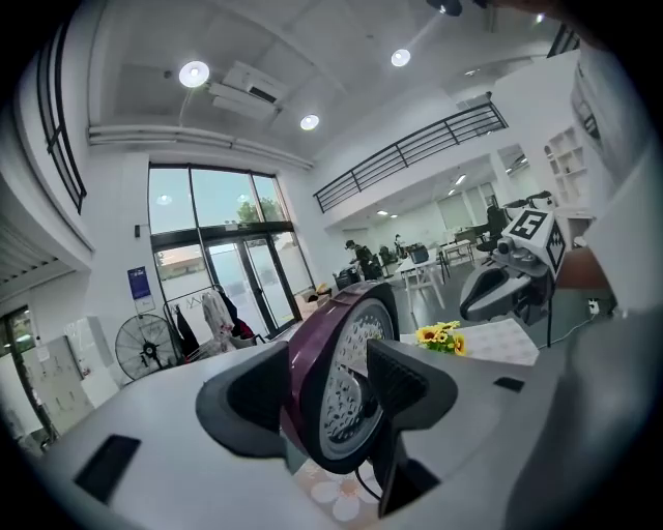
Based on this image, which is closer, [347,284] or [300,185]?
[347,284]

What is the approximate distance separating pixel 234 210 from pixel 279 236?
4.383 feet

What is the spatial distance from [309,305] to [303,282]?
0.963 m

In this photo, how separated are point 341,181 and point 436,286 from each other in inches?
165.07

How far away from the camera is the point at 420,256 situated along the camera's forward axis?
2.084 metres

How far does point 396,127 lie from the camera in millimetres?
3333

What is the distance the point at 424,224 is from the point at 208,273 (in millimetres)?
7631

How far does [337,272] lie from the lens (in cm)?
518.3

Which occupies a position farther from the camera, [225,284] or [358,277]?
[358,277]

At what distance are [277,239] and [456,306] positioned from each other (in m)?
4.133

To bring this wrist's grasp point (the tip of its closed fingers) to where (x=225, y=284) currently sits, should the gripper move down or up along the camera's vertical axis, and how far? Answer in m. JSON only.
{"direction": "down", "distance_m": 0.317}

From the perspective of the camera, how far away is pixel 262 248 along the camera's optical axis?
12.015ft

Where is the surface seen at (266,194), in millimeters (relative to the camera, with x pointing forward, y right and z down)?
(4210, -1758, -2121)

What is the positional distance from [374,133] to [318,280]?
4745mm

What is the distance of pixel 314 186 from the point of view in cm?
525.8

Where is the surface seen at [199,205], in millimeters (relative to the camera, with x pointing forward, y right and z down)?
(2640, -2678, -1277)

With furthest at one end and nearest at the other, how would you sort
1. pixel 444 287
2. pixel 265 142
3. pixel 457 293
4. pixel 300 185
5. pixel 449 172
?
pixel 300 185, pixel 265 142, pixel 449 172, pixel 444 287, pixel 457 293

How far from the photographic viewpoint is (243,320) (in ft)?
9.552

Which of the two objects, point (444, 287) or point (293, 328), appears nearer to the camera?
point (444, 287)

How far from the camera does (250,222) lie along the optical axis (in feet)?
11.765

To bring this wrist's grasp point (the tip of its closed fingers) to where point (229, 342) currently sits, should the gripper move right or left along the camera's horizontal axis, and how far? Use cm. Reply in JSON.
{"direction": "left", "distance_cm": 138.9}

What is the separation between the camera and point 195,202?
2.571 meters

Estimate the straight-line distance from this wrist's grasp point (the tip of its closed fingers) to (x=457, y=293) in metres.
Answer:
3.027

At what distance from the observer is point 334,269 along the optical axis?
510.5cm

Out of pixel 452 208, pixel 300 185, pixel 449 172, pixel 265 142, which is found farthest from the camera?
pixel 452 208

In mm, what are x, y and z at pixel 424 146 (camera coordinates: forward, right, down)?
(3122, 2582, -3159)

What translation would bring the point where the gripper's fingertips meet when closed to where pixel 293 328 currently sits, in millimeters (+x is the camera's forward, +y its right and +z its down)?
(3471, -798, 1473)
